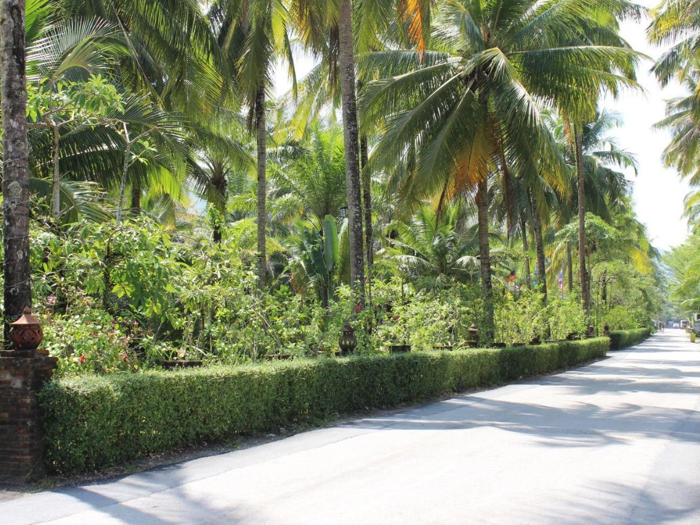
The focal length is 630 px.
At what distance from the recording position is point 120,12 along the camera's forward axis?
624 inches

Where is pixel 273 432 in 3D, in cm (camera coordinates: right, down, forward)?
(-115, 255, 949)

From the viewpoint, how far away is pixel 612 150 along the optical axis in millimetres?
38976

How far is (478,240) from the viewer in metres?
30.1

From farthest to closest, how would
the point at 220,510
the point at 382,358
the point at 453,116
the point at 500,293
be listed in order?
the point at 500,293, the point at 453,116, the point at 382,358, the point at 220,510

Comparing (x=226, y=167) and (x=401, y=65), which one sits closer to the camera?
(x=401, y=65)

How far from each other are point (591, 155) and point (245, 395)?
113 feet

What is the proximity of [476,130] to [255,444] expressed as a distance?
1186 centimetres

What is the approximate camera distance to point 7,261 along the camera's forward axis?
700 centimetres

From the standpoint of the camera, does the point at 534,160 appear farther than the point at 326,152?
No

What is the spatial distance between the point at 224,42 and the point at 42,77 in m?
8.77

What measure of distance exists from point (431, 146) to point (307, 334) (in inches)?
292

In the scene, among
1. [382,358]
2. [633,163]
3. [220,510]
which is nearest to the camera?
[220,510]

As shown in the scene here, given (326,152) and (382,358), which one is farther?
(326,152)

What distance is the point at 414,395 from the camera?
1356 centimetres

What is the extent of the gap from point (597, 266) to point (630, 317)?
17.0m

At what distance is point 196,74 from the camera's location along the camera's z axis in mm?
16616

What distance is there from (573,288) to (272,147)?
76.8 ft

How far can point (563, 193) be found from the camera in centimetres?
2034

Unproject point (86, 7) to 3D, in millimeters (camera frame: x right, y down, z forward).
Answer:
(-6214, -6026, 14980)

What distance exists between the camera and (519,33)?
18.2 m

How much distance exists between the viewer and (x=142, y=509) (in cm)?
561

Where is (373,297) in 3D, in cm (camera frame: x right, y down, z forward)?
(66, 99, 1779)
